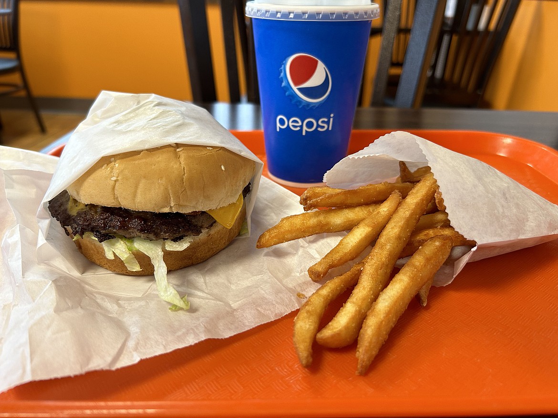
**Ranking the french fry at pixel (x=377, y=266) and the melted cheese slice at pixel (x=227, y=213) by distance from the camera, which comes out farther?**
The melted cheese slice is deeper.

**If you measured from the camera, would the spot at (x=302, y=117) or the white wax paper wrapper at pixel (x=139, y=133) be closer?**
It looks like the white wax paper wrapper at pixel (x=139, y=133) is nearer.

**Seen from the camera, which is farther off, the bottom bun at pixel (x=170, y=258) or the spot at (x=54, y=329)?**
The bottom bun at pixel (x=170, y=258) is farther.

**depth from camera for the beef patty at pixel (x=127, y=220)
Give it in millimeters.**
Approximately 284 millimeters.

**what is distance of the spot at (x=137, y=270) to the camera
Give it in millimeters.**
293 millimeters from the camera.

